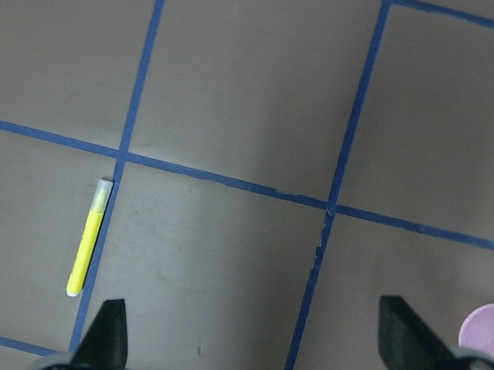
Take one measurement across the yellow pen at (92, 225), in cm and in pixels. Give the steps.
True span ≈ 13.1 cm
Endpoints: (72, 295), (106, 180)
Apparent span = √((106 − 72)² + (295 − 180)²) = 120 px
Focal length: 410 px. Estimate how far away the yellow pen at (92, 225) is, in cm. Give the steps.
Depth = focal length × true span / apparent span = 410 × 13.1 / 120 = 44.8 cm
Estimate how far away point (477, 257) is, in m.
0.470
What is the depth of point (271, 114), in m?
0.452
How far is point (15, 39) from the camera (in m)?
0.438
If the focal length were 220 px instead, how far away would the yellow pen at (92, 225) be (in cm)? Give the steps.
Depth = focal length × true span / apparent span = 220 × 13.1 / 120 = 24.0 cm
